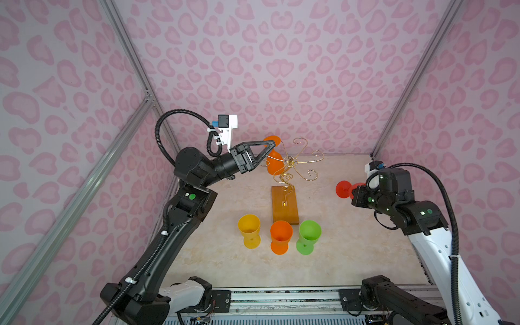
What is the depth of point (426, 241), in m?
0.42
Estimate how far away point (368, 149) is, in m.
1.25
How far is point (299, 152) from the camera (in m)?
1.25
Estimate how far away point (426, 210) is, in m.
0.44
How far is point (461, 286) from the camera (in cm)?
38.4
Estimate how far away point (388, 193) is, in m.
0.51
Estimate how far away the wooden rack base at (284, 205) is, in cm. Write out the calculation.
Real span ≈ 12.2 cm
Endpoints: (272, 206), (296, 204)
Span in the image = √((296 - 272)² + (206 - 204)²) = 24 px
Focal length ≈ 200 px
Depth = focal length · real span / span in the image = 200 · 12.2 / 24 = 101.7 cm
